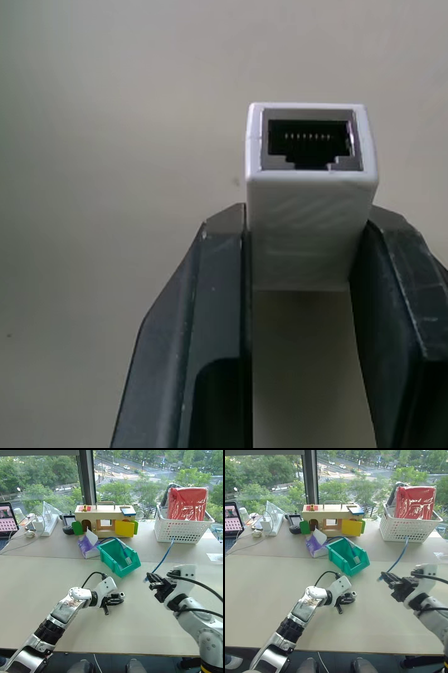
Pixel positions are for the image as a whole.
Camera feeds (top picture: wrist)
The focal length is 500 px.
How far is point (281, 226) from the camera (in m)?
0.08
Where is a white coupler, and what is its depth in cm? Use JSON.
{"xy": [311, 186], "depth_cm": 7.6}
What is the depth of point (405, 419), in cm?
6.5
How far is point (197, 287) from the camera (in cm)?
6.8
